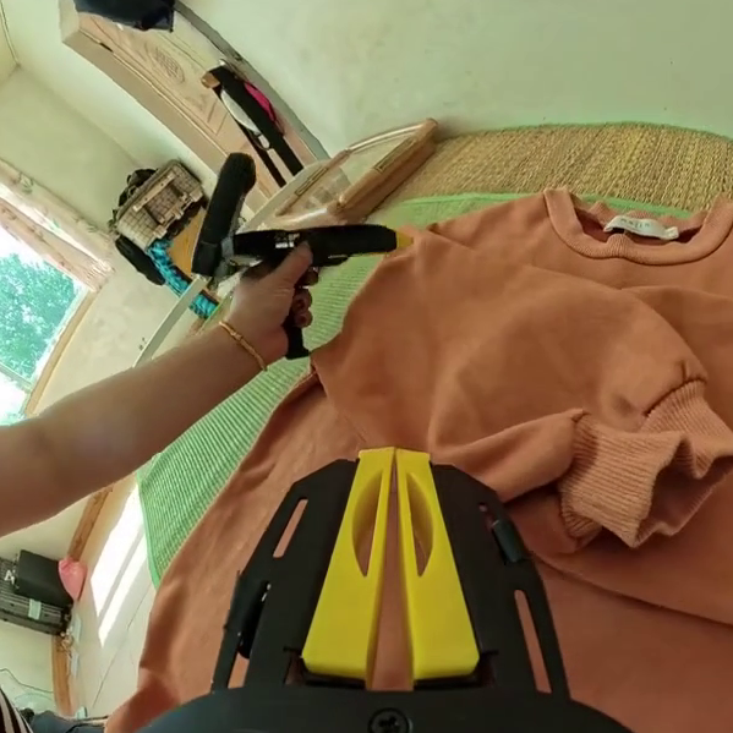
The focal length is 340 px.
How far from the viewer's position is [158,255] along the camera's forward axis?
2010 millimetres

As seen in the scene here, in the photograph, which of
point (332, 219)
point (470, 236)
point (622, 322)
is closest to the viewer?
point (622, 322)

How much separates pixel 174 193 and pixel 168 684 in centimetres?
235.4

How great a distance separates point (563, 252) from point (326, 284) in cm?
37.4

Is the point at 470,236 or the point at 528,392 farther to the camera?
the point at 470,236

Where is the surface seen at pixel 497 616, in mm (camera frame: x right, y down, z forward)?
(27, 50, 54)

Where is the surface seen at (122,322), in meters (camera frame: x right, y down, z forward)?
(-2.037, -0.486, 2.549)

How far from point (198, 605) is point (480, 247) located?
0.53 m

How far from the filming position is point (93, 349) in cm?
245.4

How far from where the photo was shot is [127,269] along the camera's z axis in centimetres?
242.7

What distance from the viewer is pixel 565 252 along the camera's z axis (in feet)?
1.00

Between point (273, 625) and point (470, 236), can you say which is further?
point (470, 236)

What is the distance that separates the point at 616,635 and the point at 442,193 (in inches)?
24.26

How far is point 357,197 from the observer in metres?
0.64

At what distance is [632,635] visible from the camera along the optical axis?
0.357 feet

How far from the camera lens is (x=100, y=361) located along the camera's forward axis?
2.52 m

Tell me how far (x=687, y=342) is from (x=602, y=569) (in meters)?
0.17

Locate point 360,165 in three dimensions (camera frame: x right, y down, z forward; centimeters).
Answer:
(-2.1, -48.4, 77.5)

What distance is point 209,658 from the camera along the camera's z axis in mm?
248

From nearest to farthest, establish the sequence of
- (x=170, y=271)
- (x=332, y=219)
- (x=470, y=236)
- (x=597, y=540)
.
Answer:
(x=597, y=540) < (x=470, y=236) < (x=332, y=219) < (x=170, y=271)

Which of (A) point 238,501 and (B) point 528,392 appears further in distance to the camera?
(A) point 238,501

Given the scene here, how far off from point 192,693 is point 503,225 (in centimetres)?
63.5

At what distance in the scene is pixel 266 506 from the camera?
0.34 m
